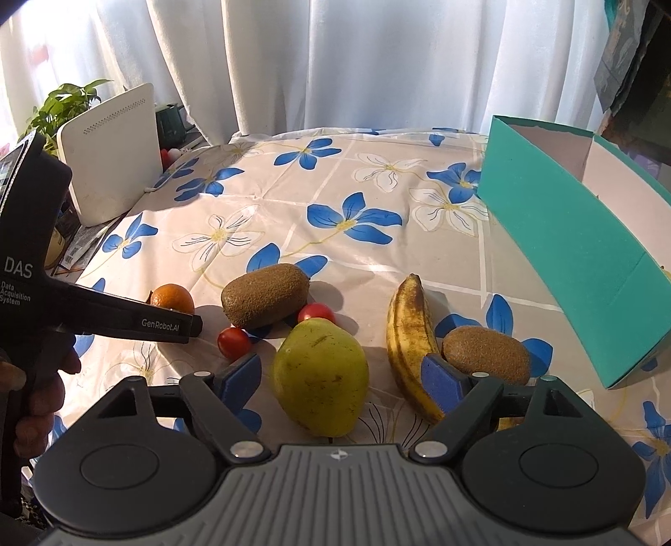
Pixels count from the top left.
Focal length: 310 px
Depth order question: does the yellow-green pear at [321, 374] come after the open teal cardboard box at [557, 234] going away from the camera? Return a boolean. Answer: False
does the spot at pixel [342, 252] exceed 0.15 meters in distance from the camera
Return a boolean. Answer: True
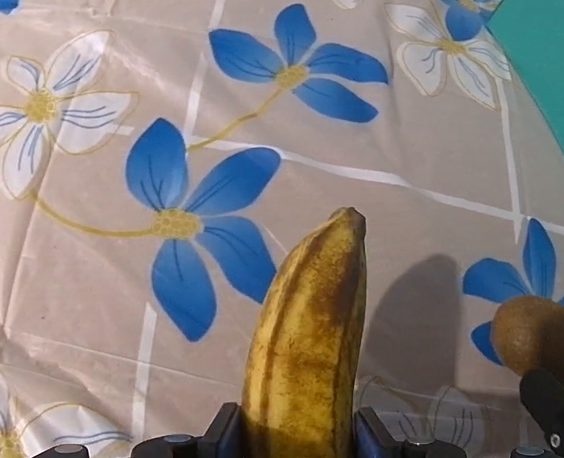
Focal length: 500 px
Depth order question: does the kiwi at [543, 339] come after the spot at pixel [424, 259] going away from the camera? Return a boolean. Answer: False
does the spotted yellow banana at [305, 365] exceed 0.05 meters in distance from the camera
Return a boolean. Answer: True
